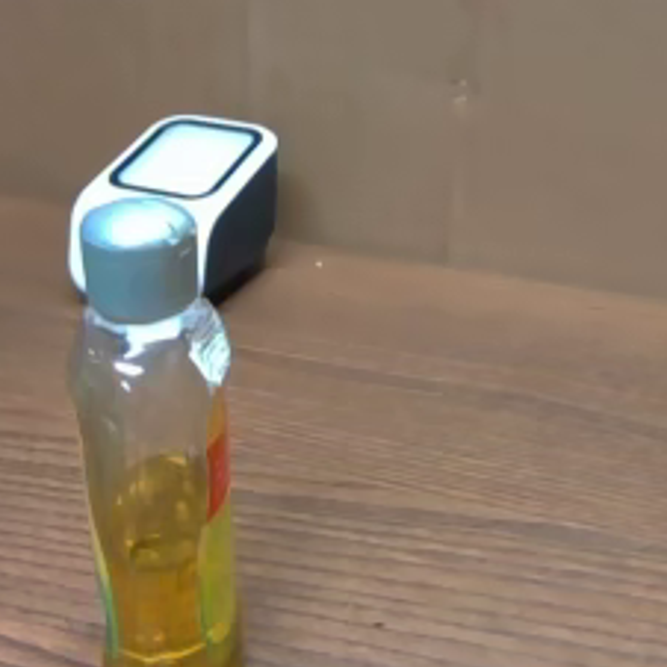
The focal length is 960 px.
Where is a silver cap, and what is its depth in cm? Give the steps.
Position in the image: (137, 231)
Opposite edges: (135, 198), (144, 319)
Size in the image = √((144 − 135)² + (319 − 198)²) = 121 px
True size ≈ 3.3 cm
Distance = focal length × true size / size in the image = 960 × 3.3 / 121 = 26.2 cm
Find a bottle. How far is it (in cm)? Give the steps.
Position in the image: (151, 361)
Opposite edges: (84, 459), (225, 452)
Size in the image = √((225 − 84)² + (459 − 452)²) = 141 px
True size ≈ 3.9 cm
Distance = focal length × true size / size in the image = 960 × 3.9 / 141 = 26.6 cm
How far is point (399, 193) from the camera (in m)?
0.650
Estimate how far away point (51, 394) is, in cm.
48.0
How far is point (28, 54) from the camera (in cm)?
69.2
